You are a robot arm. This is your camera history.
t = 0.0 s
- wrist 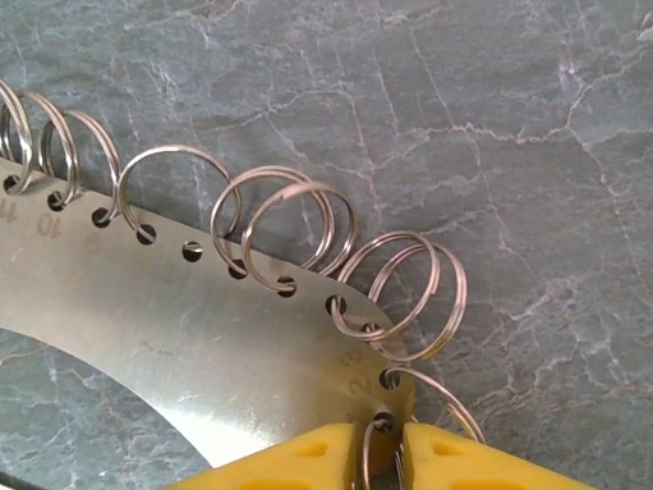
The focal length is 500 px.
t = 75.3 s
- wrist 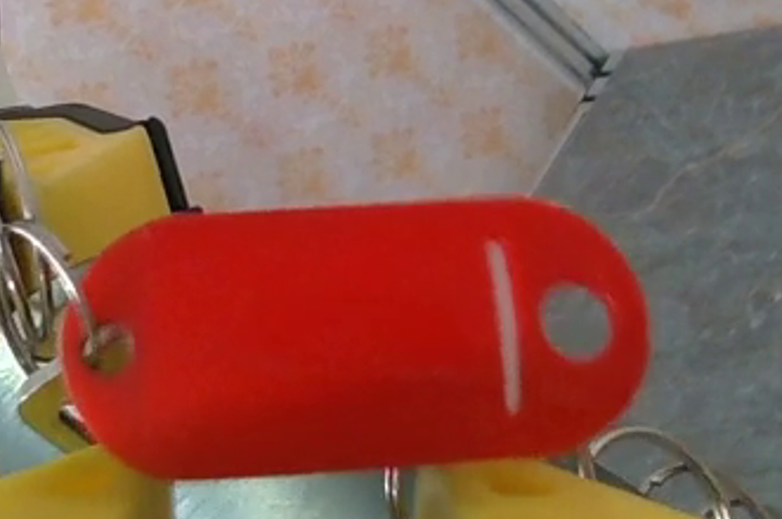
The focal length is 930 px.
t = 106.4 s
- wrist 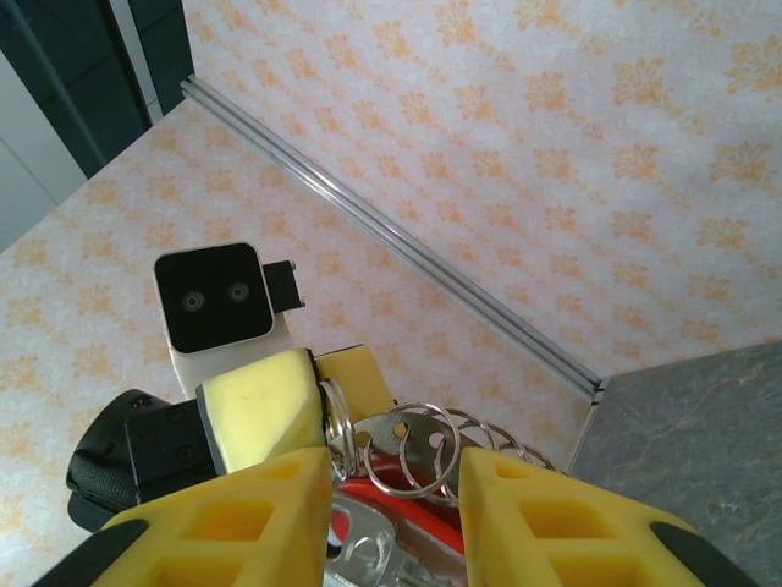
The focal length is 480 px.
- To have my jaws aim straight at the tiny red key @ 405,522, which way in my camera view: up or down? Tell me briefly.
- It has to go down to point at the tiny red key @ 405,522.
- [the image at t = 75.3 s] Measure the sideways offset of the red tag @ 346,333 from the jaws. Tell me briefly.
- 3mm right, more or less.
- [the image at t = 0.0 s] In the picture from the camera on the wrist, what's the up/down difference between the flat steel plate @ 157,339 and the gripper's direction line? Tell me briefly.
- Go 13mm up.
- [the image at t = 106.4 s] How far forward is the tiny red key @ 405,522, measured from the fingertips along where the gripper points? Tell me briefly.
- Around 23mm to go.
